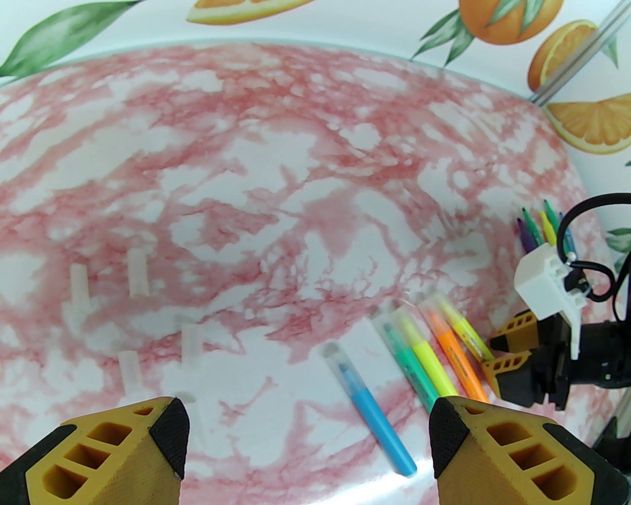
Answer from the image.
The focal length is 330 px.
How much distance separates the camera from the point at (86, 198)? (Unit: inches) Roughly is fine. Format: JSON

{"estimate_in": 9}

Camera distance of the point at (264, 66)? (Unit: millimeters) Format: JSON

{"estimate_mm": 351}

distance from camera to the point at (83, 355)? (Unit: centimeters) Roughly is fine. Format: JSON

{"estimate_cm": 20}

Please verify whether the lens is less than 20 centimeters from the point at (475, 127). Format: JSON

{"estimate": false}

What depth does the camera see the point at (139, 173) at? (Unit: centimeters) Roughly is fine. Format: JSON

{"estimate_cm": 26}

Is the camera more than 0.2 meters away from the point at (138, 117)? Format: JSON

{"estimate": true}

